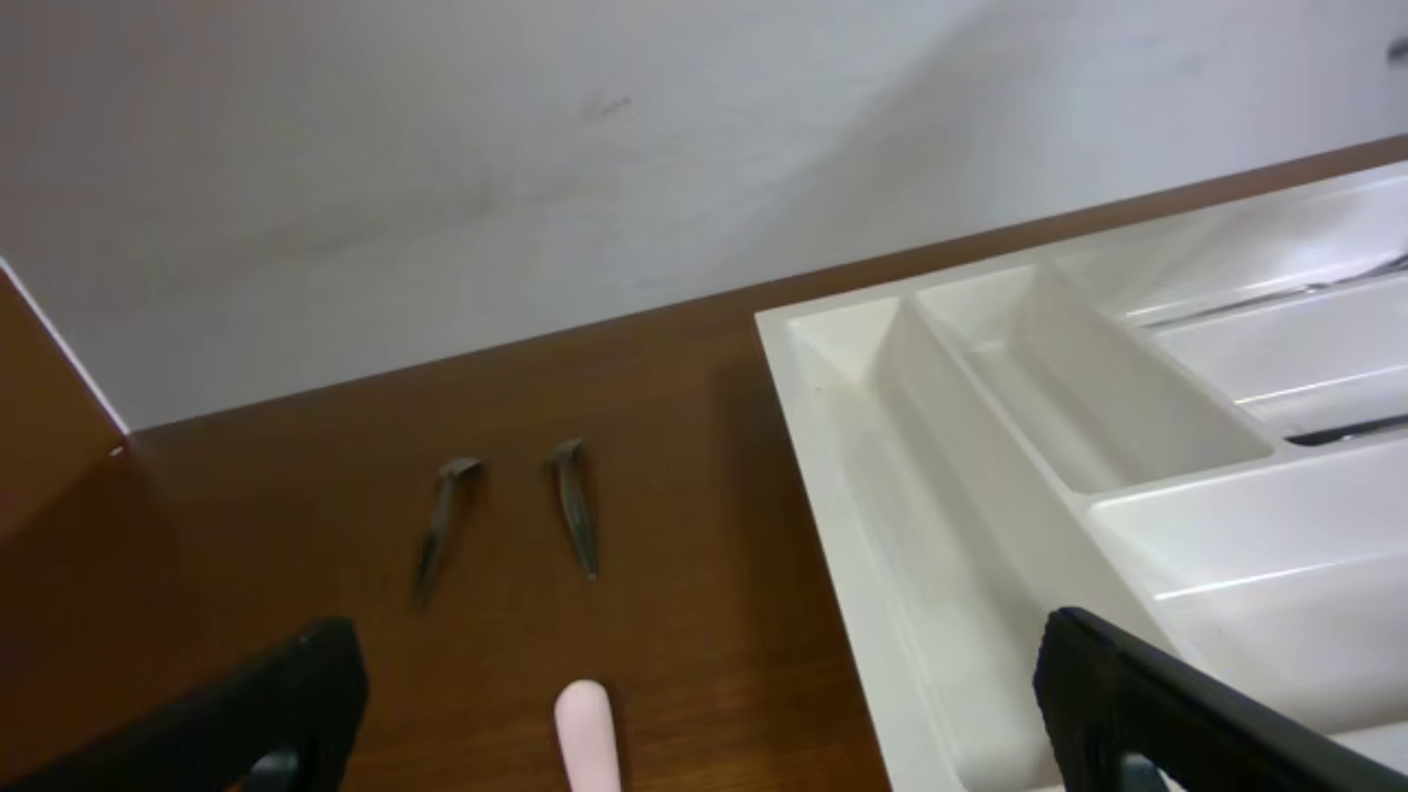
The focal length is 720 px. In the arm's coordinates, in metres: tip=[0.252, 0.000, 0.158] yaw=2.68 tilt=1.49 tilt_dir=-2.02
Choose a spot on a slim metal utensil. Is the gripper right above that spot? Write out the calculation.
Slim metal utensil: pixel (564, 454)
Going straight down, the gripper lands: below the image
Error right in the image ≈ -0.126 m
Error up in the image ≈ 0.303 m
Image right, in the arm's axes = (cos(yaw), sin(yaw)) = (cos(2.68), sin(2.68)) = (-0.895, 0.445)
Image up, in the arm's axes = (-sin(yaw), cos(yaw)) = (-0.445, -0.895)
Move = error right * image right + error up * image up = -0.126 * (-0.895, 0.445) + 0.303 * (-0.445, -0.895) = (-0.022, -0.327) m
Goal = tip + move = (0.252, 0.000) + (-0.022, -0.327) = (0.230, -0.327) m
Distance to move = sqrt((-0.022)^2 + (-0.327)^2) = 0.328 m
Lined up (within 0.02 m)? 0.328 >= 0.02, so no
